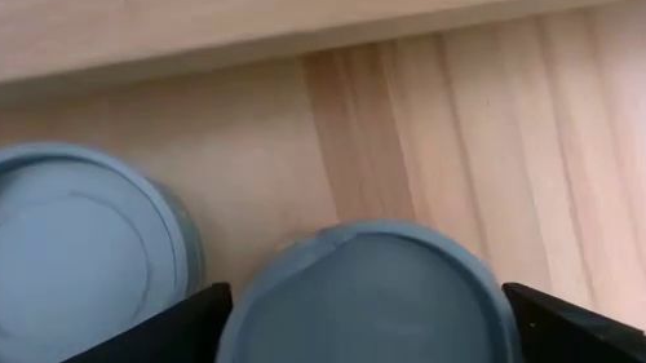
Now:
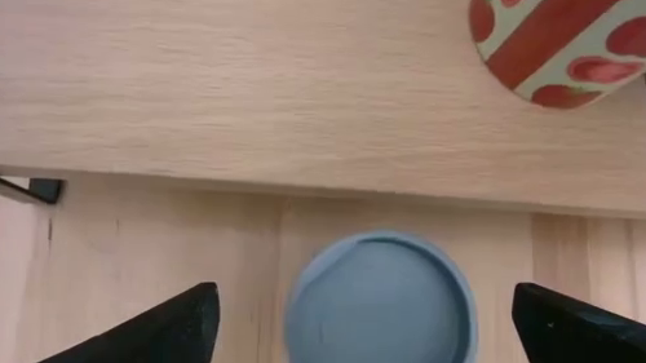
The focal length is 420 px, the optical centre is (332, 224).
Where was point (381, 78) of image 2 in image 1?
out of view
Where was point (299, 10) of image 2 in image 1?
out of view
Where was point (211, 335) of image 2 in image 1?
on the gripper
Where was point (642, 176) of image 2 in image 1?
out of view
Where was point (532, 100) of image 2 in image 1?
out of view
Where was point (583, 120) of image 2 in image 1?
out of view
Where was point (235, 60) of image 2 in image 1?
out of view
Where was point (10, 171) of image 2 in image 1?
out of view
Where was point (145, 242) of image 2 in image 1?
out of view
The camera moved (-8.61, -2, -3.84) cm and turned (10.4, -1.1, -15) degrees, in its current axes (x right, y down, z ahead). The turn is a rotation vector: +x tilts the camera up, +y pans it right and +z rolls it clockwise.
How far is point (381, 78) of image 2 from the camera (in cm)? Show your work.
Same point in image 1: out of view, so can't triangulate
Depth ≈ 14.1 cm
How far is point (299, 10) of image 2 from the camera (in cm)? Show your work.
Same point in image 1: out of view, so can't triangulate
Depth ≈ 14.0 cm
